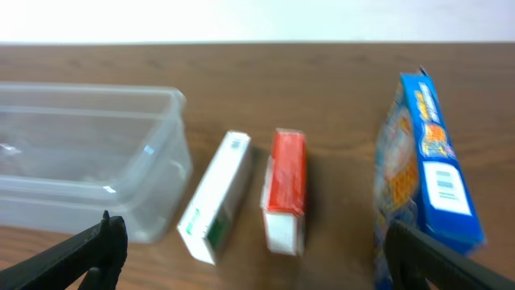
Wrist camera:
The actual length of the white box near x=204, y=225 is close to 125 mm.
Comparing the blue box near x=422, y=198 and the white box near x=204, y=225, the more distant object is the white box.
